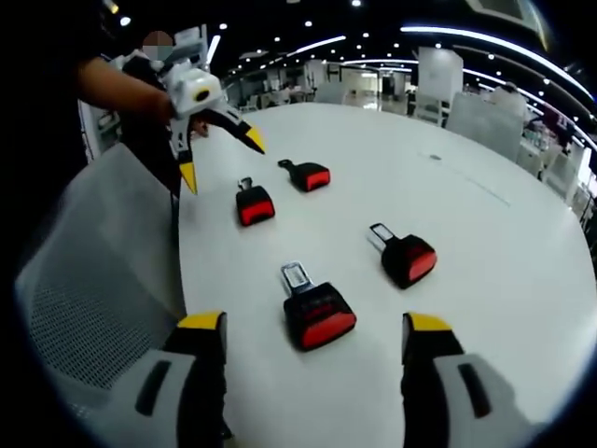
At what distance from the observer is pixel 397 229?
9.53 inches

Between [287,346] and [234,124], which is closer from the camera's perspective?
[287,346]

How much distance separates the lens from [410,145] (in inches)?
20.28

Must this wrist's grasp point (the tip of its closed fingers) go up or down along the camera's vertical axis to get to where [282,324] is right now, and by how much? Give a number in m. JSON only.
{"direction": "down", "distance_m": 0.024}

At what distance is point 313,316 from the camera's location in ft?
0.46

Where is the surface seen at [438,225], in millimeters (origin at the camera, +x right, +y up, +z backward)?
(195, 5, -241)

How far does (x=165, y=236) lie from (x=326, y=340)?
301 millimetres

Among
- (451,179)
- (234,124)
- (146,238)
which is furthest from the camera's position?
(451,179)

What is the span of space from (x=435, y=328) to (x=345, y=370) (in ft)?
0.30

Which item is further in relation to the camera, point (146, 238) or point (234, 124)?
point (234, 124)

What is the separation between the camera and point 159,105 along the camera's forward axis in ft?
0.68

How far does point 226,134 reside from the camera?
2.626 feet

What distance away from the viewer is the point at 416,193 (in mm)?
305

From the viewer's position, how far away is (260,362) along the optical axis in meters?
0.14

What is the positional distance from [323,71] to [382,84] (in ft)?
6.47

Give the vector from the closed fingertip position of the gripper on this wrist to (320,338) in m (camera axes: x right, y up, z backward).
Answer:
(0.007, -0.022, -0.009)

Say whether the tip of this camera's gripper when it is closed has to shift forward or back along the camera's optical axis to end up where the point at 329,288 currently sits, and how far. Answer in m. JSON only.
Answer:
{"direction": "forward", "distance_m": 0.031}

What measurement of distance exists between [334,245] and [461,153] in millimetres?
644

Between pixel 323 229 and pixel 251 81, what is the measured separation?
6519 mm

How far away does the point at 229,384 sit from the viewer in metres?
0.12

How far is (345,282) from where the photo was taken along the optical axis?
0.19 meters

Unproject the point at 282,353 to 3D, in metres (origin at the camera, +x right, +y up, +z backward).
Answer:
(-0.020, -0.105, -0.142)

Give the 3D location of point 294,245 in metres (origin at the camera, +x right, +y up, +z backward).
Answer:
(-0.013, -0.019, -0.236)

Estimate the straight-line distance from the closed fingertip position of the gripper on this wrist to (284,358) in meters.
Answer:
0.05

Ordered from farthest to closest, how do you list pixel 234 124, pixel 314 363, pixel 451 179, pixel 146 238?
1. pixel 451 179
2. pixel 234 124
3. pixel 146 238
4. pixel 314 363

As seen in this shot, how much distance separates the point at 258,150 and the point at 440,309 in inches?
13.27

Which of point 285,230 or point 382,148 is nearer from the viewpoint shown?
point 285,230
